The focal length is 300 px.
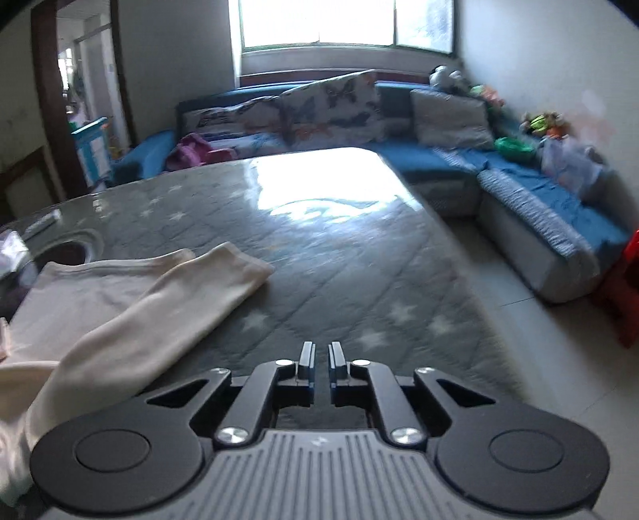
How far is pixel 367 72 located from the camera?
153.1 cm

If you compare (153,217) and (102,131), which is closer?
(153,217)

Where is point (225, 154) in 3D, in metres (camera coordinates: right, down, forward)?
(-0.478, -0.622, 1.351)

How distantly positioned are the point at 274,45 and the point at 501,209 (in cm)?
223.2

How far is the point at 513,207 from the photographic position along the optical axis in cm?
118.2

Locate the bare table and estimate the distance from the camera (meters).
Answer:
(359, 280), 0.298 meters

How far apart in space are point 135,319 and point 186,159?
1.359 metres

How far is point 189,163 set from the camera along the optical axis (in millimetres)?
1310

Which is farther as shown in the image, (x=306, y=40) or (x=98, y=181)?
(x=98, y=181)

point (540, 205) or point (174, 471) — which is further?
point (540, 205)

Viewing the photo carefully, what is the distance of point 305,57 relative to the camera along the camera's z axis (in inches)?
79.69

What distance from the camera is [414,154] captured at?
1.545m

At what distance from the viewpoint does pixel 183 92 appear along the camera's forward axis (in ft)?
5.122

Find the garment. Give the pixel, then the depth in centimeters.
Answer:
(80,296), 29.0 centimeters

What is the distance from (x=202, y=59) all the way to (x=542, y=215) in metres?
2.156

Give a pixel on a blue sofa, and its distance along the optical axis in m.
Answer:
[519, 187], 1.192 m

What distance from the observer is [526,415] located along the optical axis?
54 mm

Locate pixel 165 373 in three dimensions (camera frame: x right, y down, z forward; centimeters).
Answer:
(-13.0, 8.0, 21.6)

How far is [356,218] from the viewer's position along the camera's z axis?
0.386 meters

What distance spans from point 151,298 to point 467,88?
2446mm
